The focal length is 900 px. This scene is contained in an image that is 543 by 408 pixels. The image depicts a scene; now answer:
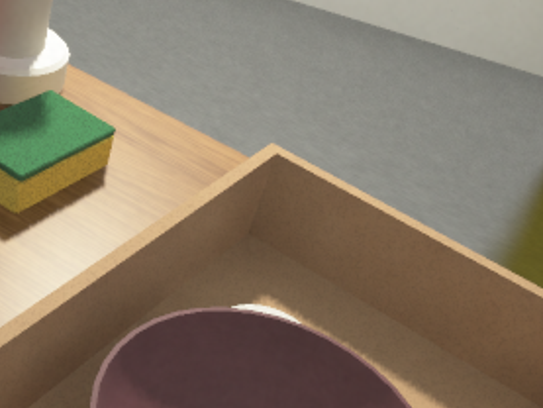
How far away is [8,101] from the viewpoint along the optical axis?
0.72m

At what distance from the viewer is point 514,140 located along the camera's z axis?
2651 millimetres

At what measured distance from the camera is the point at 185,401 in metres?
0.50

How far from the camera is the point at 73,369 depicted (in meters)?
0.51

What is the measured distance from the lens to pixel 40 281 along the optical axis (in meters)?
0.57

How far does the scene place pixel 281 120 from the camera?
2.37m

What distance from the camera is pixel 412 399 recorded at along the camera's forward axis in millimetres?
585
